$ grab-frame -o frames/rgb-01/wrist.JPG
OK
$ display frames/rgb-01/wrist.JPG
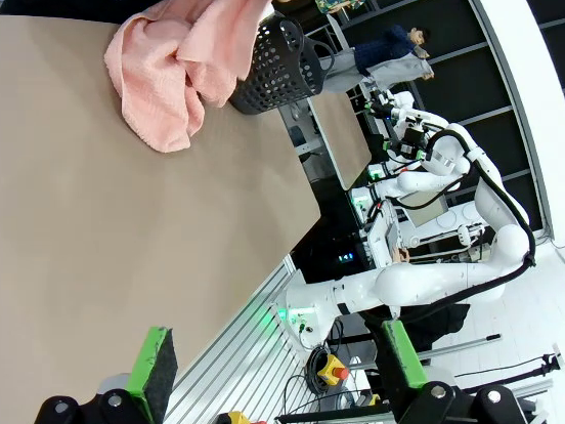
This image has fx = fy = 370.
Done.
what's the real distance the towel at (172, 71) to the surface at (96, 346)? 17.7 inches.
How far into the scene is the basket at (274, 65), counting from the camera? 31.6 inches.
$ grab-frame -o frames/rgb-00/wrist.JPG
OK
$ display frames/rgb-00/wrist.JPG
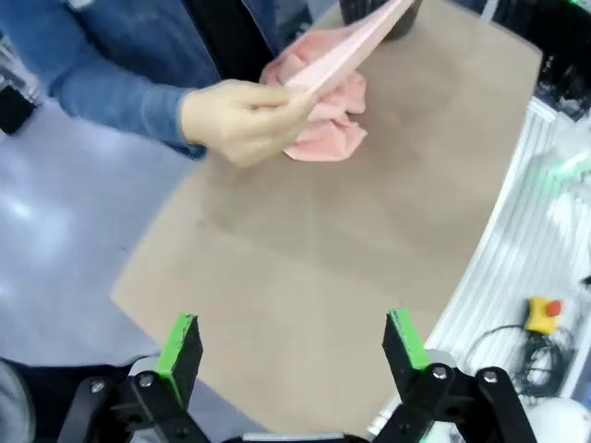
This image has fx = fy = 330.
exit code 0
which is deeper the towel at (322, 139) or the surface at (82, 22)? The towel at (322, 139).
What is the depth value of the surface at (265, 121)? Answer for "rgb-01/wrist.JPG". 41.6 inches.
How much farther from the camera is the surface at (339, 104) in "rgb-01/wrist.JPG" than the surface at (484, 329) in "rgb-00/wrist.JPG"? 70.9 inches.
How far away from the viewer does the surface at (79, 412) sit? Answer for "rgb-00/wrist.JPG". 3.0 inches.
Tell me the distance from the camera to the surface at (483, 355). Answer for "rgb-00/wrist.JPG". 25.6 inches.
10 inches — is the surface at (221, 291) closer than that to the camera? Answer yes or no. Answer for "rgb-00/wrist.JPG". No.
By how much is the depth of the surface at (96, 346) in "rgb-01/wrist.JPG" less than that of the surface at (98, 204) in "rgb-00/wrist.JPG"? 54.4 inches.
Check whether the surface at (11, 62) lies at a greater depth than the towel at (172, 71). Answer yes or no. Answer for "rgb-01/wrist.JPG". No.
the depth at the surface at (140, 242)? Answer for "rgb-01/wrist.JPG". 20.5 inches.
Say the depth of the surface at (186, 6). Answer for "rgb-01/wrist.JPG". 22.7 inches.
